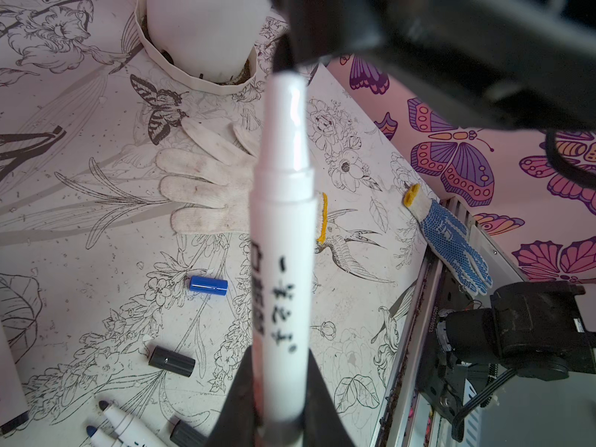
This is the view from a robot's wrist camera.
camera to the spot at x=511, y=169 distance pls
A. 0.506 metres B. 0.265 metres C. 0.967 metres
A. 0.506 metres
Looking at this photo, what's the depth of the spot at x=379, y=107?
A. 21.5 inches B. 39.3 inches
A. 21.5 inches
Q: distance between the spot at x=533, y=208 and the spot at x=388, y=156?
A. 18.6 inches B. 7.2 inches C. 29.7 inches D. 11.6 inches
D. 11.6 inches
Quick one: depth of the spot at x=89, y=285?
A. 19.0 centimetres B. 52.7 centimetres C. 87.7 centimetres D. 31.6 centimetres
A. 19.0 centimetres
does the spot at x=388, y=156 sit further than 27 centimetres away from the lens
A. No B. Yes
B. Yes
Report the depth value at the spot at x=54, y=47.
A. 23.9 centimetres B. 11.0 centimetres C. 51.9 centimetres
A. 23.9 centimetres
